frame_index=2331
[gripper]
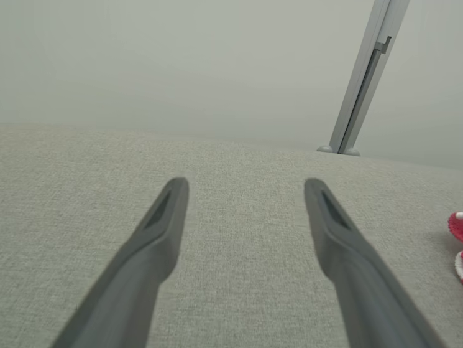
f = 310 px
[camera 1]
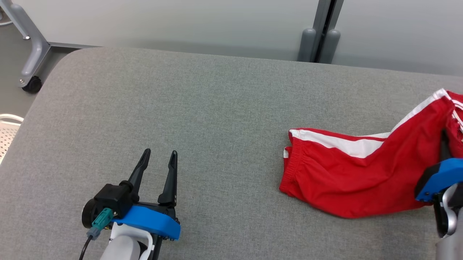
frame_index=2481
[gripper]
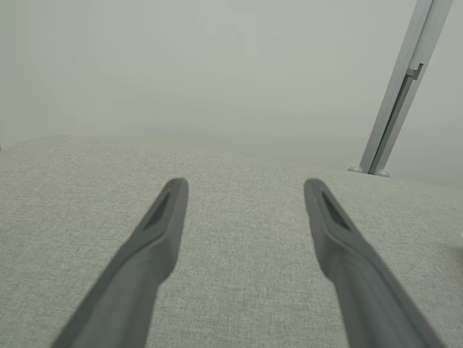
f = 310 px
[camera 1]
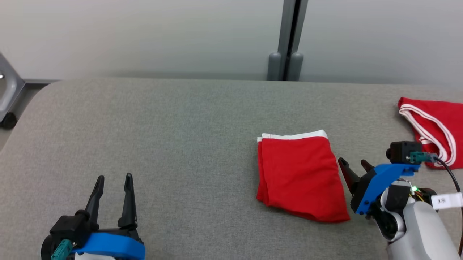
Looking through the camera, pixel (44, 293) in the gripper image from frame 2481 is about 22.6 cm away.
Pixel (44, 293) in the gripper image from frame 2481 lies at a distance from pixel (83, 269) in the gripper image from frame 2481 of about 3.0 cm.
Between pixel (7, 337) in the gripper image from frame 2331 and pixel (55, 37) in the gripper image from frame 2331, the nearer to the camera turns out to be pixel (7, 337) in the gripper image from frame 2331.
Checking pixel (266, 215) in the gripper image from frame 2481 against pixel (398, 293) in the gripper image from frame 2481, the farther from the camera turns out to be pixel (266, 215) in the gripper image from frame 2481.
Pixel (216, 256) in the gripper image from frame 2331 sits 23.8 cm from the camera.
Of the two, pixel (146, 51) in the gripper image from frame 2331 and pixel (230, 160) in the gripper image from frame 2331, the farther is pixel (146, 51) in the gripper image from frame 2331.
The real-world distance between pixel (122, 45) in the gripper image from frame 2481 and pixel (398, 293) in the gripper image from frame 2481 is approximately 75.7 cm.
